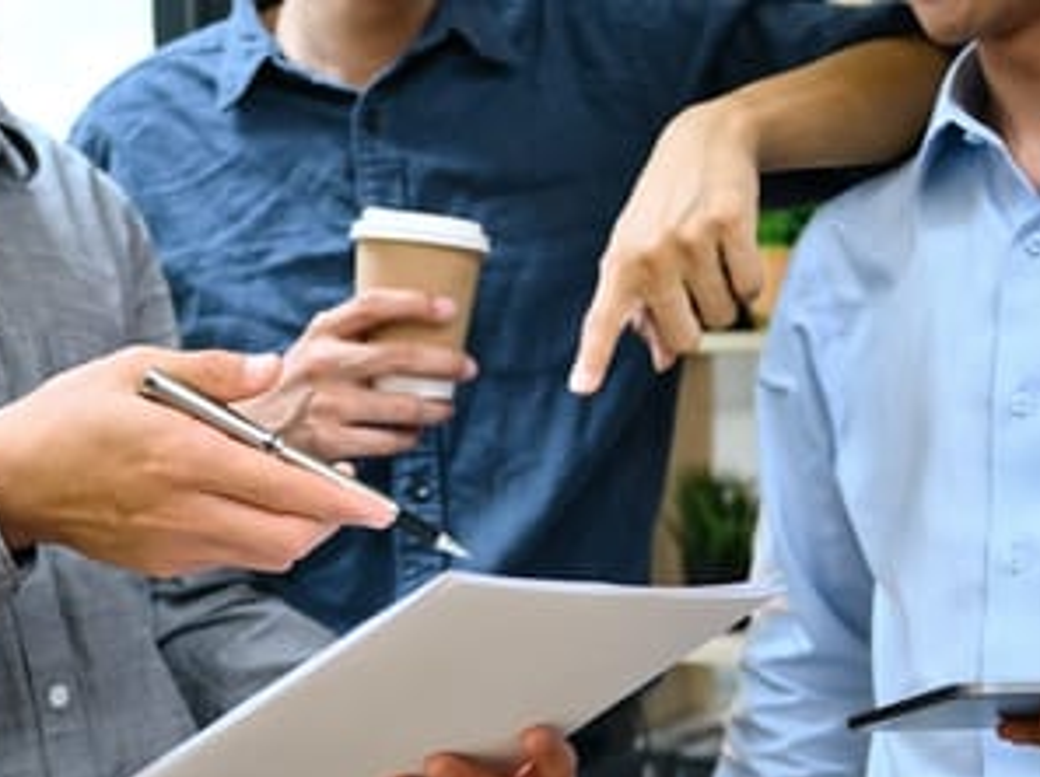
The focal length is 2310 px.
Prompt: The silver pen seen at (285, 449) length? Roughly is fine. Reply in plain English.
Response: Around 13 centimeters, longest side.

Prompt: From where this photo was taken, how far away is the white paper document? Roughly is fine. Reply in plain English.
Response: The camera is 83 centimeters from the white paper document.

Prompt: distance from camera to the silver pen seen at (285, 449)? Roughly is fine. Reply in plain English.
Response: Roughly 81 centimeters.

